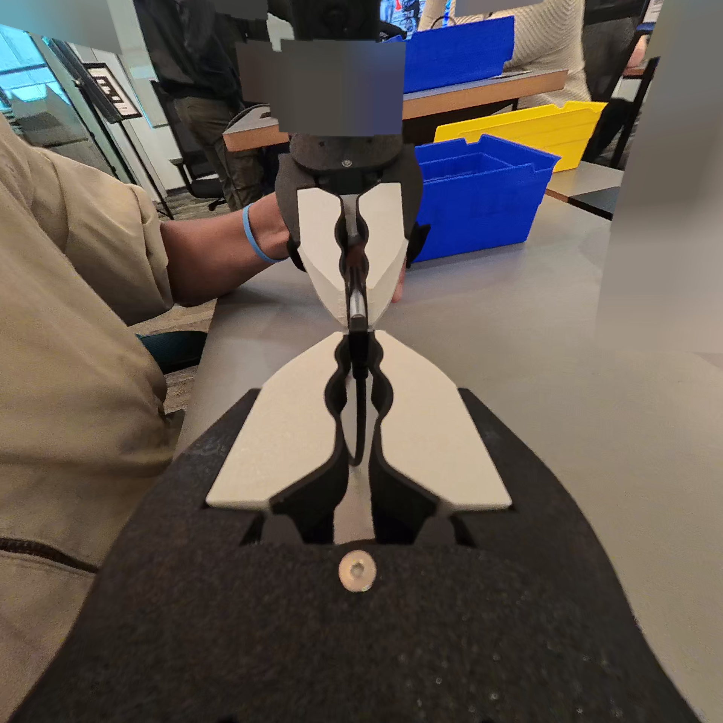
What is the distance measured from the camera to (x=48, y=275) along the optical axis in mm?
235

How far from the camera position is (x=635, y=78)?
2007 millimetres

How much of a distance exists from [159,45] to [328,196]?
1.96m

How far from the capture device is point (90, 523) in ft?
0.70

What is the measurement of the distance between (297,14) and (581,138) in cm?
68.7

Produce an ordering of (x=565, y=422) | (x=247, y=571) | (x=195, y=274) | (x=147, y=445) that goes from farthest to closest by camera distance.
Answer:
(x=195, y=274)
(x=147, y=445)
(x=565, y=422)
(x=247, y=571)

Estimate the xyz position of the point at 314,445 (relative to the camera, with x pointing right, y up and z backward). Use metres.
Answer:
(-0.012, -0.021, -0.076)

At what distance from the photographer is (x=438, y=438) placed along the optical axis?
0.256 feet

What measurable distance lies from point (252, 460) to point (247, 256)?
325mm

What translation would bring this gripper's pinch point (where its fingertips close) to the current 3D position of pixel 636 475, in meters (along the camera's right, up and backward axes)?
(0.175, -0.082, -0.049)

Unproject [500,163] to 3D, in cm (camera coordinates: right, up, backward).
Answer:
(21.4, 30.4, -46.8)

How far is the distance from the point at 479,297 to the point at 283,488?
0.34 meters

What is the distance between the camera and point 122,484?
0.801 ft

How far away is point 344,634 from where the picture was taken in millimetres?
43

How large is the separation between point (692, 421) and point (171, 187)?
5533mm

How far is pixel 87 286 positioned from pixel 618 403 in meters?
0.45

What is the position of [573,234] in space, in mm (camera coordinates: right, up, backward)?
(300, 180, -430)

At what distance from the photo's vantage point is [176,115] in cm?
196.2

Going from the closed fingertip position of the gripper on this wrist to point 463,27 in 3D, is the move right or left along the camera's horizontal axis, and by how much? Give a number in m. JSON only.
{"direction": "right", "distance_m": 0.235}

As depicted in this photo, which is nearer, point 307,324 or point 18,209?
point 18,209

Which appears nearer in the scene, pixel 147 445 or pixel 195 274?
pixel 147 445

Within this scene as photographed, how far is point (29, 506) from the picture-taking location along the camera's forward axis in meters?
0.19

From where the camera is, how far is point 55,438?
20.4cm

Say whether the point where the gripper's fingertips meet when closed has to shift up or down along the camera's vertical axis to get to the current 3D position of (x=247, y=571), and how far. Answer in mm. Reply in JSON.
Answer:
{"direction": "down", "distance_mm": 44}

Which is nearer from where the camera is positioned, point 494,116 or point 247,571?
point 247,571

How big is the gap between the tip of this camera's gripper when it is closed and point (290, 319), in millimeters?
246

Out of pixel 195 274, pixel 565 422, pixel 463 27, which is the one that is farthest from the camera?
pixel 463 27
